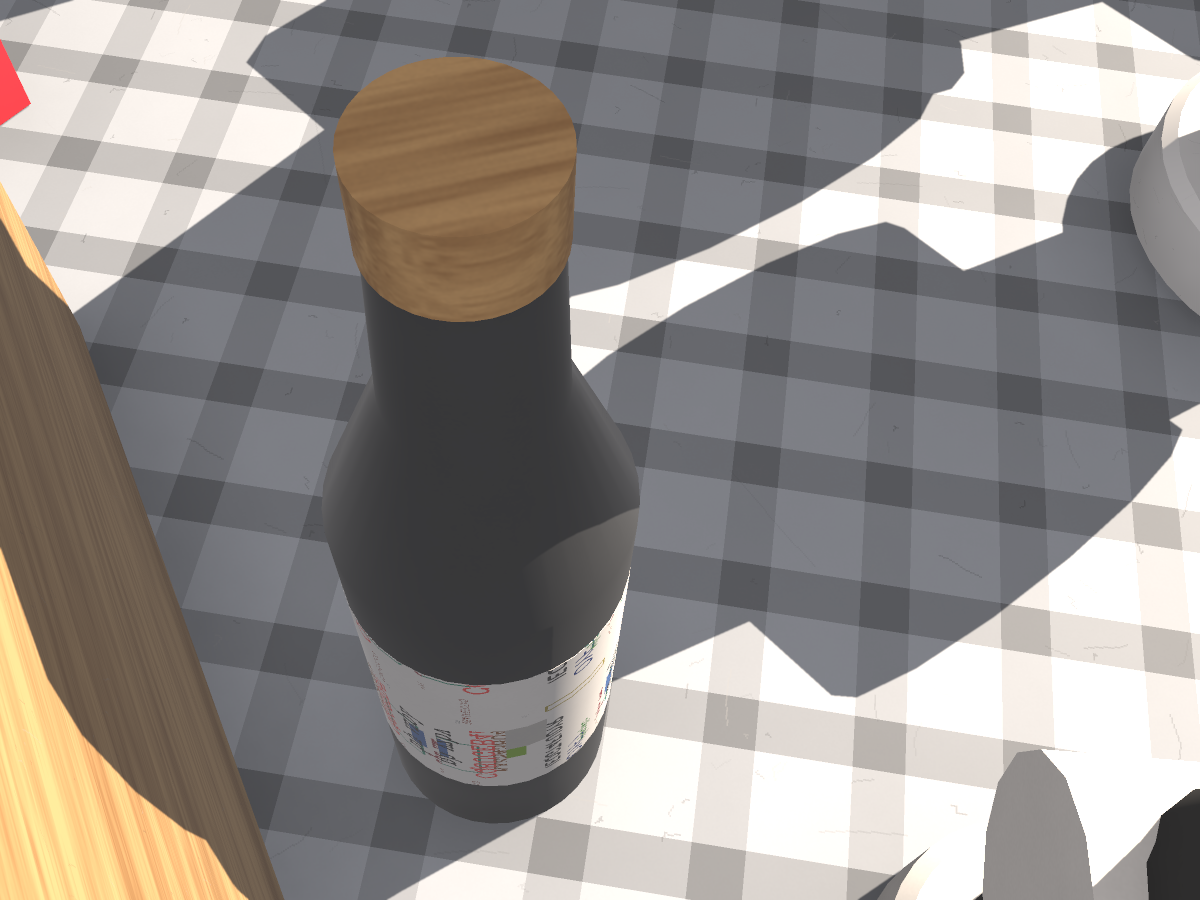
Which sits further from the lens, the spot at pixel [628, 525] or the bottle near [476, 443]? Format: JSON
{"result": "spot at pixel [628, 525]"}
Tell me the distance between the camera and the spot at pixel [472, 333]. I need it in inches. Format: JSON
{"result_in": 6.4}
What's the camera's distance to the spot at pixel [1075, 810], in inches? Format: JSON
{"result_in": 8.2}
